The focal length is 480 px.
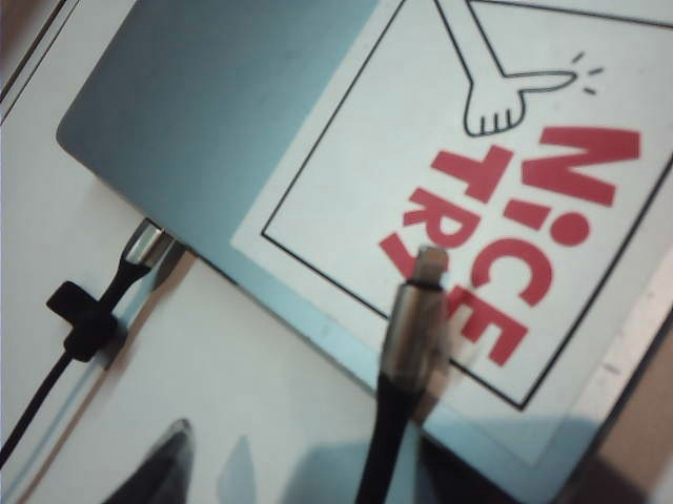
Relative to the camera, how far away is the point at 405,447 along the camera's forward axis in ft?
0.36

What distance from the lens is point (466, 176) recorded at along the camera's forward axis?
100mm

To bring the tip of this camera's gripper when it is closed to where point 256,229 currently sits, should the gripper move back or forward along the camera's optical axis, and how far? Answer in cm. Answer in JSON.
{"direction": "forward", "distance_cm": 3.1}

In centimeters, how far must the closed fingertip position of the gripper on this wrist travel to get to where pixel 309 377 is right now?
3.5

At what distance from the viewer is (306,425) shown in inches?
4.91

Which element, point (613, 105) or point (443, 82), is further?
point (443, 82)

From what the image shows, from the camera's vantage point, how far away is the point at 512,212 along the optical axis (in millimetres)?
93

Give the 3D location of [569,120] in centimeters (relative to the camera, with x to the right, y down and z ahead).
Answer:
(4.4, -2.6, 9.3)

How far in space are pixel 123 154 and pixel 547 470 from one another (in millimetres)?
163

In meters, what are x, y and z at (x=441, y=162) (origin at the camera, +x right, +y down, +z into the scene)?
(0.021, -0.020, 0.105)

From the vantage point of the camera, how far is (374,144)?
116 millimetres

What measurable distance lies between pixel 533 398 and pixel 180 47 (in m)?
0.17

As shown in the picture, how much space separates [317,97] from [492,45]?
4.8 centimetres

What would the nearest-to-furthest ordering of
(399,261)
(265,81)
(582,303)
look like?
(582,303) < (399,261) < (265,81)

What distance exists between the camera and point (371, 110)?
0.12m

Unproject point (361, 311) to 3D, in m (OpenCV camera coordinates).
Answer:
(0.003, 0.012, 0.102)

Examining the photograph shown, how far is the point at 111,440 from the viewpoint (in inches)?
6.25

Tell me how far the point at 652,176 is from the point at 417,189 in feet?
0.14

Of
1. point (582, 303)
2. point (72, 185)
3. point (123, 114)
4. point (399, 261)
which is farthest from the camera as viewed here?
point (72, 185)

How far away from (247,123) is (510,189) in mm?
83

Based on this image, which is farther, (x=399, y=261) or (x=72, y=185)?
(x=72, y=185)

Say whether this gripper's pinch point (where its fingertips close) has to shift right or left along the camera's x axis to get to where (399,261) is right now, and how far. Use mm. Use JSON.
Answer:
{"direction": "right", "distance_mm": 21}

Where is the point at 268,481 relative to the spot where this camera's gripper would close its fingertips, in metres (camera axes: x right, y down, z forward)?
(-0.011, 0.021, 0.030)

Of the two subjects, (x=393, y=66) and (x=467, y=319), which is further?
(x=393, y=66)

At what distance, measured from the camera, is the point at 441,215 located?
0.10 meters

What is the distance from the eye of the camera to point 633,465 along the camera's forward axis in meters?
0.09
